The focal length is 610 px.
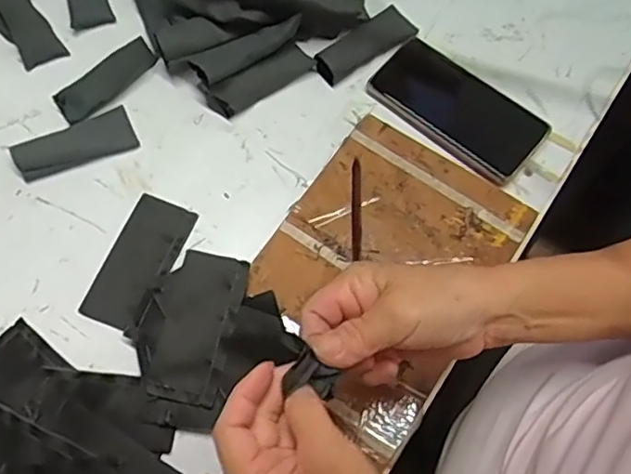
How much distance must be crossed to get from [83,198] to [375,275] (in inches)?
12.65

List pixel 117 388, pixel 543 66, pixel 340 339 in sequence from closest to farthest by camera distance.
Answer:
pixel 340 339, pixel 117 388, pixel 543 66

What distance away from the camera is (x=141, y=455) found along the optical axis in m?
0.456

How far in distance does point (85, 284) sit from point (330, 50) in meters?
0.304

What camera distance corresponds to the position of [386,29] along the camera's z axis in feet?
1.936

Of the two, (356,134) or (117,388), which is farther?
(356,134)

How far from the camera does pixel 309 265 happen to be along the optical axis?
1.656ft

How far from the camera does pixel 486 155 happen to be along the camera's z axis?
0.539m

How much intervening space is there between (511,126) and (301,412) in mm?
358

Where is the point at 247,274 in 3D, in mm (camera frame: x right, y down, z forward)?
(-55, 30, 488)

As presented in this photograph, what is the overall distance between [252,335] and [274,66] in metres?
0.260

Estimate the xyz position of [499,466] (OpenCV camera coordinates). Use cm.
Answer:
(12.6, 15.7, 41.4)

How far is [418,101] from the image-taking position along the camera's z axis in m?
0.553

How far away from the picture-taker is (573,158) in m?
0.543

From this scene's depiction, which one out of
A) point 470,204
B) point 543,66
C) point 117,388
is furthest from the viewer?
point 543,66

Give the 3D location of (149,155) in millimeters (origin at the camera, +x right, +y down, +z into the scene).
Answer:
(-152, -75, 560)

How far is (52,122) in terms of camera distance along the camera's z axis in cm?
57.3

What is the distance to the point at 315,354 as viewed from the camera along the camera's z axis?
32.3cm

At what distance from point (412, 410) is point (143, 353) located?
215 mm

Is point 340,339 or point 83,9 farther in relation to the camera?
point 83,9

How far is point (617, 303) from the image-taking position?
1.166 ft

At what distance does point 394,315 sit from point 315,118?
0.967ft
